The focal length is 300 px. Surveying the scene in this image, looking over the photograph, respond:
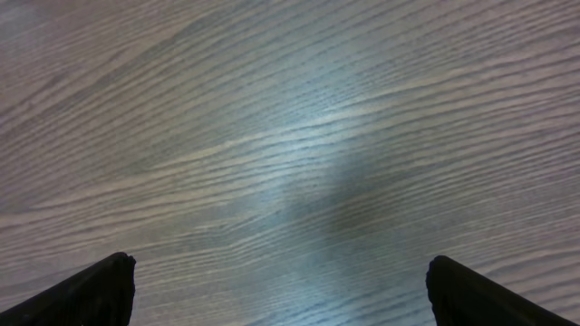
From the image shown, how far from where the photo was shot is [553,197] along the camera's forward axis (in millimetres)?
235

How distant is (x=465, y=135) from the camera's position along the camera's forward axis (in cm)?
24.4

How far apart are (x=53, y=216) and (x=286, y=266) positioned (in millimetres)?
246

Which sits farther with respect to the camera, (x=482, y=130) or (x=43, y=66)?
(x=43, y=66)

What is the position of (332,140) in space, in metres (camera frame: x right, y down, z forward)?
(0.039, -0.018, 0.259)

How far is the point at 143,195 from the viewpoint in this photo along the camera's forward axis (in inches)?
11.21

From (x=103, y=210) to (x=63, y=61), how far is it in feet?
0.514

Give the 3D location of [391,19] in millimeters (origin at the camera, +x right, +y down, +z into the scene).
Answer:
(89, -122, 250)

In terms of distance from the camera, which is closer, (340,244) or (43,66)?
(340,244)

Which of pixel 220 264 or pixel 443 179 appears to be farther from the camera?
pixel 220 264

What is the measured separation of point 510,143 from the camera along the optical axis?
23.9cm

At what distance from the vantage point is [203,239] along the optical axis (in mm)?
277

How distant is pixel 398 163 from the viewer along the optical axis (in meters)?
0.252

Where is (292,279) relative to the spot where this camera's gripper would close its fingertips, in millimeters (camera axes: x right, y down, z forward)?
(5, 72, 171)

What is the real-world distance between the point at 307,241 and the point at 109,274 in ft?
0.650

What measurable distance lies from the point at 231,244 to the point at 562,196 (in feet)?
0.920

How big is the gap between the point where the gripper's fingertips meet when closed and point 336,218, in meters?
0.171

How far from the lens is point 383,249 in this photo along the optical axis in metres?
0.255

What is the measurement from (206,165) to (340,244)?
0.142 m

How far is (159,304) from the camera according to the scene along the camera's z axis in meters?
0.285

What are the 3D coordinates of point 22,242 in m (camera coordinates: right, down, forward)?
(-0.277, 0.084, 0.304)

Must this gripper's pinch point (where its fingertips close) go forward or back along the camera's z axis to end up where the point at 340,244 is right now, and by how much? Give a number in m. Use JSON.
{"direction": "forward", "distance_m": 0.165}

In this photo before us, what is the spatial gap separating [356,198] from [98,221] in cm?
25.4

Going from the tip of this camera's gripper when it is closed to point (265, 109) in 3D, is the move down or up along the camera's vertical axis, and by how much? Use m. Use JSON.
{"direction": "up", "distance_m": 0.083}

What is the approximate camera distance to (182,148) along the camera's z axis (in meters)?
0.278
